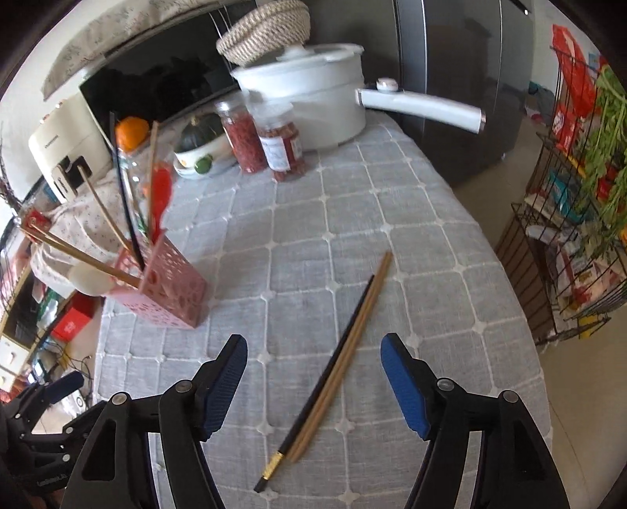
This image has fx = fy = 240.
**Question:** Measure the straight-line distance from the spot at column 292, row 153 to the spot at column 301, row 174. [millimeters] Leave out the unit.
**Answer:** 46

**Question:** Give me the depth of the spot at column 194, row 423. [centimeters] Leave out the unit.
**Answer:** 6.0

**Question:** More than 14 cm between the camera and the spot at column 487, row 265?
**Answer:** yes

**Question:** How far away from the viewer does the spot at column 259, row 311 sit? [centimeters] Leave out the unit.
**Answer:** 25.4

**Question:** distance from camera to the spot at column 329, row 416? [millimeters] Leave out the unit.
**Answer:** 186

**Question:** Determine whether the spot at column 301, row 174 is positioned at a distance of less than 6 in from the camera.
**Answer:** no

